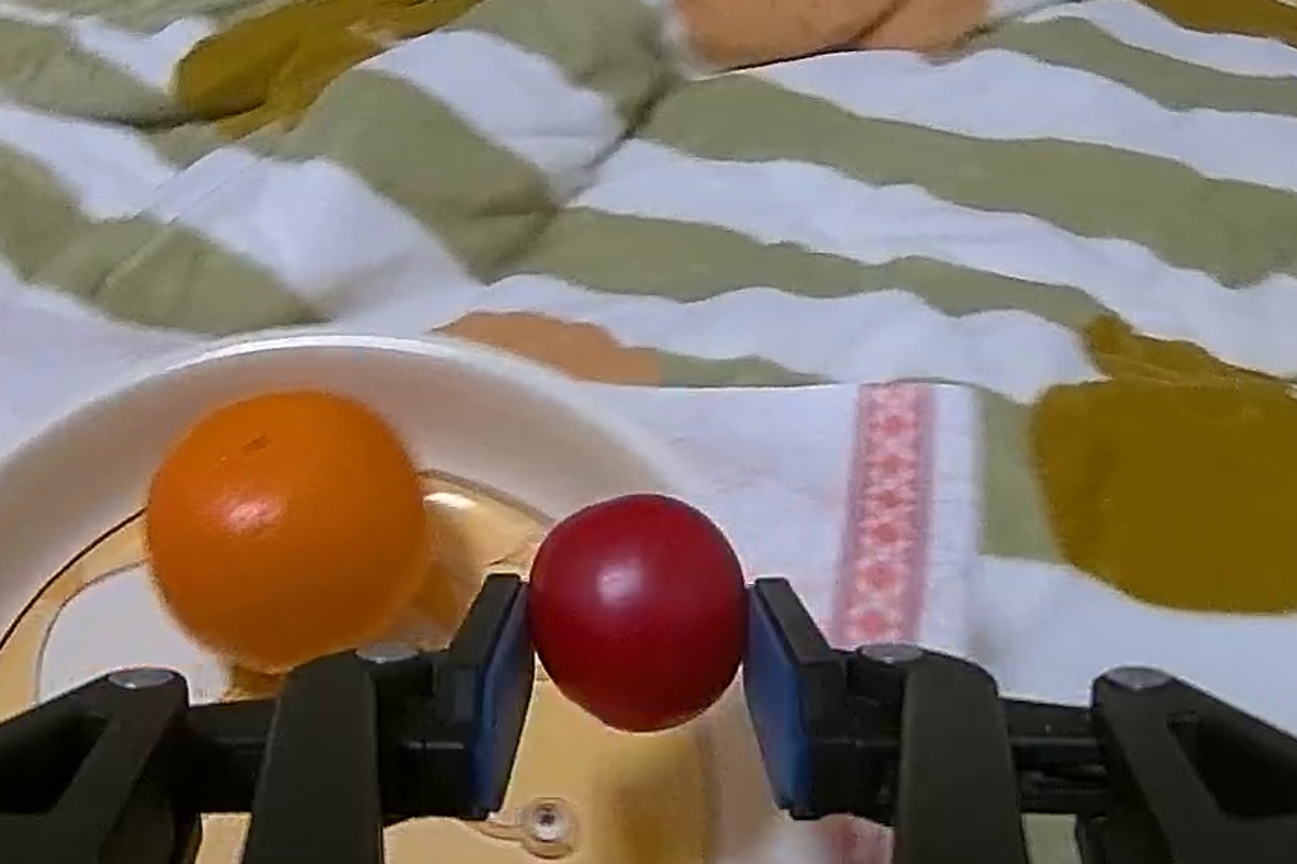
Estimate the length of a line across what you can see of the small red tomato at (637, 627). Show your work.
Physical size ≈ 3.0 cm
Endpoints: (637, 495), (637, 730)
Size in pixels = 730 - 495 = 235 px
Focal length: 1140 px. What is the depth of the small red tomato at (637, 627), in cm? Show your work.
Distance = focal length * physical size / size in pixels = 1140 * 3.0 / 235 = 14.6 cm
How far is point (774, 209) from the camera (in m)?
0.61
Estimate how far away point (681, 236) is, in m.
0.59
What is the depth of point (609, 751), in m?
0.21
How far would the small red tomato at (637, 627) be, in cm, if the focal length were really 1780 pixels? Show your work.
Distance = focal length * physical size / size in pixels = 1780 * 3.0 / 235 = 22.7 cm
